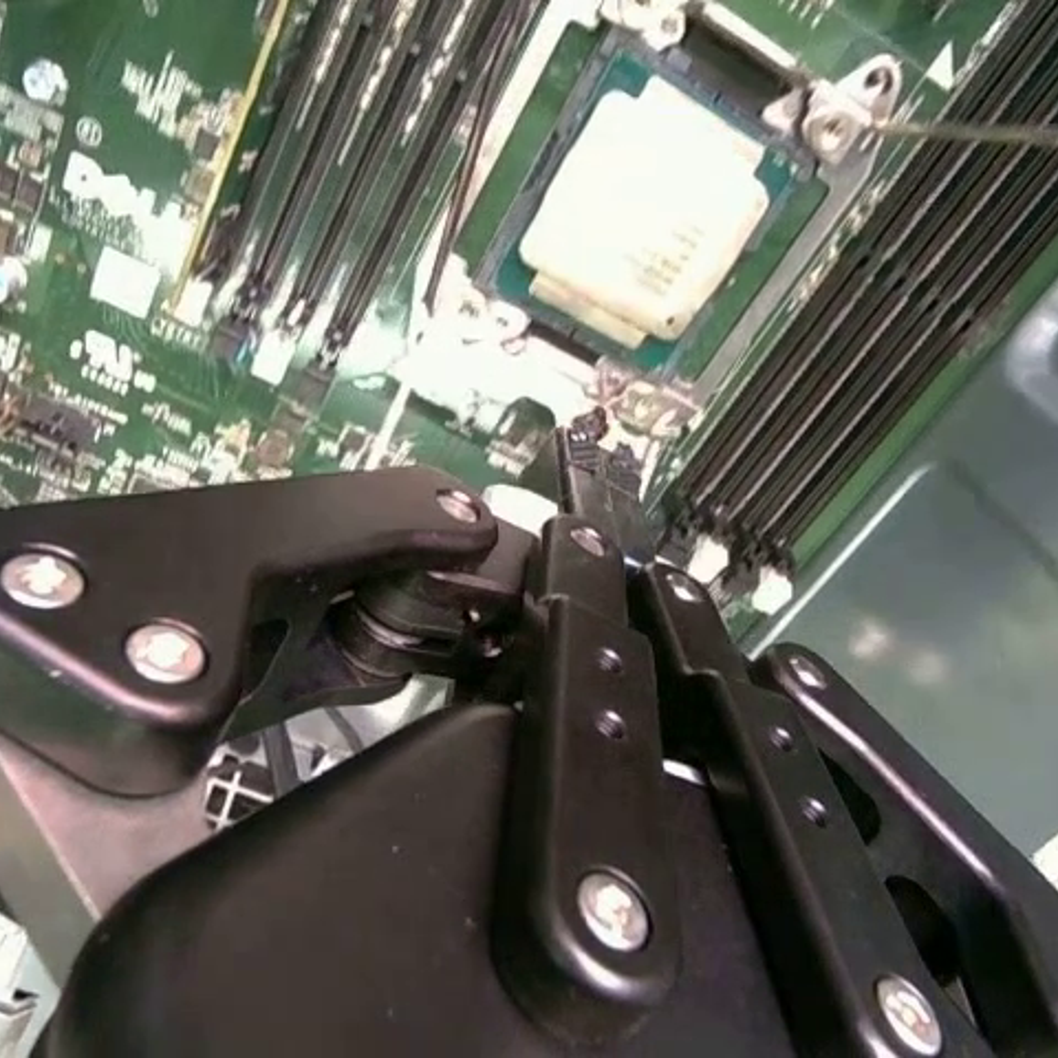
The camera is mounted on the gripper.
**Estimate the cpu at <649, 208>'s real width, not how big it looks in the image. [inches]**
Approximately 1.7 in.

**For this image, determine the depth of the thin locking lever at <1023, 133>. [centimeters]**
It's about 13.8 cm away.

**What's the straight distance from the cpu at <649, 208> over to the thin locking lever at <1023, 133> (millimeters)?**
Straight line: 69 mm.

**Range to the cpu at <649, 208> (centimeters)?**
Estimated at 18.1 cm.

